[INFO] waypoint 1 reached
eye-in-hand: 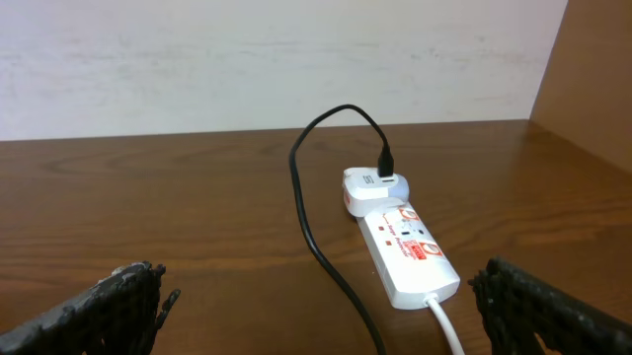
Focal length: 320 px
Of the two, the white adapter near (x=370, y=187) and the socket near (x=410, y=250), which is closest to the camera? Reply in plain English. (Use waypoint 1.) The socket.
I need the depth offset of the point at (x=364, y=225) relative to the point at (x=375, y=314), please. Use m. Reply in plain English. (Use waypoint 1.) Roughly 0.078 m farther from the camera.
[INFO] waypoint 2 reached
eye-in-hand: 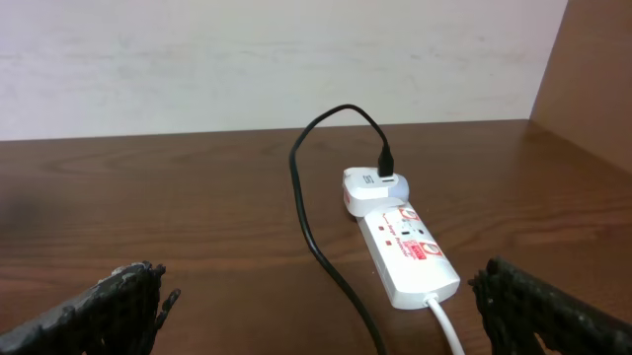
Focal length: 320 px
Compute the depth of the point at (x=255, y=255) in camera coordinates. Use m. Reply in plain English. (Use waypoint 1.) Close to 0.327 m.
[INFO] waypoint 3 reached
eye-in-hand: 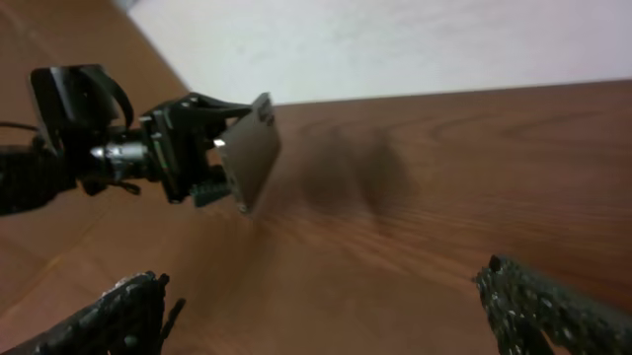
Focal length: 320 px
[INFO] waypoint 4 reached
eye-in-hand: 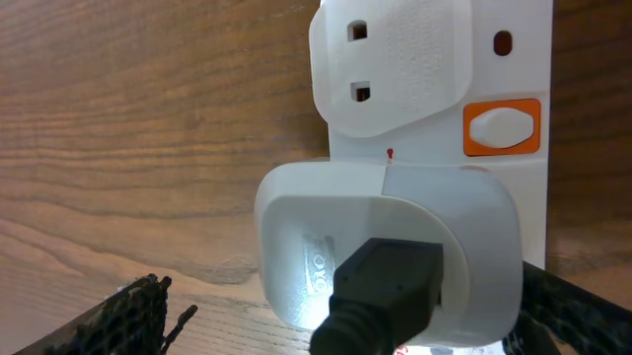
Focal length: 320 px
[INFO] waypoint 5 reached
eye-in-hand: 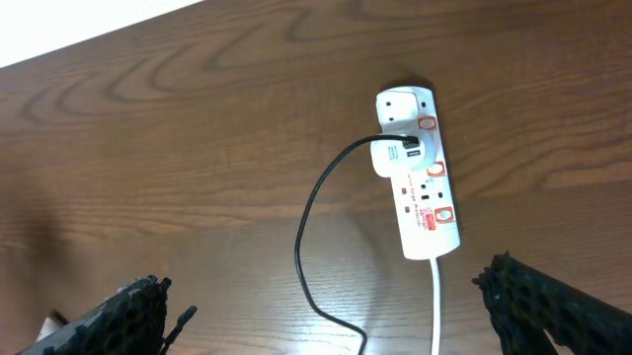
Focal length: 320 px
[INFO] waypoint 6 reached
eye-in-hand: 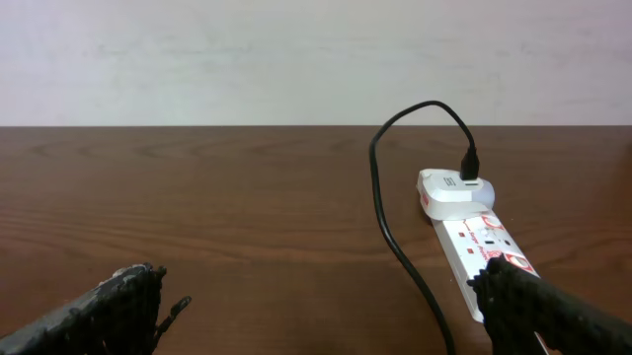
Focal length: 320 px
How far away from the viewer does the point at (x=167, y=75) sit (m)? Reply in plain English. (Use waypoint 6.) It's roughly 0.587 m from the lens.
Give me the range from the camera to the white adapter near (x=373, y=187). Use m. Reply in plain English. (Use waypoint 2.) 0.361 m.
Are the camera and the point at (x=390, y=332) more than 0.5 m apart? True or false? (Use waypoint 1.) False
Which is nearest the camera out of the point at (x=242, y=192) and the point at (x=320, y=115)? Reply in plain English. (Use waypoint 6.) The point at (x=242, y=192), it seems.
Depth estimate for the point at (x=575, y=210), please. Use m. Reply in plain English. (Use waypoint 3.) Maybe 0.332 m.
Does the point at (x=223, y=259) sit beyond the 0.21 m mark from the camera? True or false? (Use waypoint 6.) True
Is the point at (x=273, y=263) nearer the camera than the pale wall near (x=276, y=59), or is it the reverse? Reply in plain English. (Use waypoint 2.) I'd say the point at (x=273, y=263).
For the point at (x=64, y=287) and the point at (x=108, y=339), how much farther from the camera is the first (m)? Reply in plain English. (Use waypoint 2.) About 0.223 m.
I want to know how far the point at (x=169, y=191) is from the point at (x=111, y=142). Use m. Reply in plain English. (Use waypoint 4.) Estimated: 0.052 m.
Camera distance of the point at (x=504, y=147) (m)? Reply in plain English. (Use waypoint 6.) The depth is 0.522 m.
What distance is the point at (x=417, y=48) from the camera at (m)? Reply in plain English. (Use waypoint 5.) Close to 0.410 m.
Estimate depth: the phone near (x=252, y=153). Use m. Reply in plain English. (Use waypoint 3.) It's 0.321 m away.
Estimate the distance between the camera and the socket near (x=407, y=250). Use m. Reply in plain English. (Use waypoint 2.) I'd estimate 0.297 m.
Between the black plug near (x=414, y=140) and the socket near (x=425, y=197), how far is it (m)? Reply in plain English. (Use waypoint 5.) I'd say 0.073 m.
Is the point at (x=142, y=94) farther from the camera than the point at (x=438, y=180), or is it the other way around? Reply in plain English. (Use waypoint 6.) The point at (x=142, y=94).
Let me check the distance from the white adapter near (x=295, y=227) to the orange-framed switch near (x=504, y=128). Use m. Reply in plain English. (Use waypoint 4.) Roughly 0.066 m in a straight line.
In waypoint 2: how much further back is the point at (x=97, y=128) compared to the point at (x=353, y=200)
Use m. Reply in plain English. Roughly 0.201 m farther from the camera.
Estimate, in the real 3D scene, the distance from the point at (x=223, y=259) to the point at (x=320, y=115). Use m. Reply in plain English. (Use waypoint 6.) 0.368 m or so.
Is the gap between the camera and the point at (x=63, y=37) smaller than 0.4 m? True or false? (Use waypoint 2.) False
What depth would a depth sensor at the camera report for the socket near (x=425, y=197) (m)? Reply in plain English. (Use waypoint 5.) I'd say 0.375 m.
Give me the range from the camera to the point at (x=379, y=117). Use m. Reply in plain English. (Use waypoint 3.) 0.591 m or so.
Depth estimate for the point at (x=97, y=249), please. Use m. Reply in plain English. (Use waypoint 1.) It's about 0.333 m away.
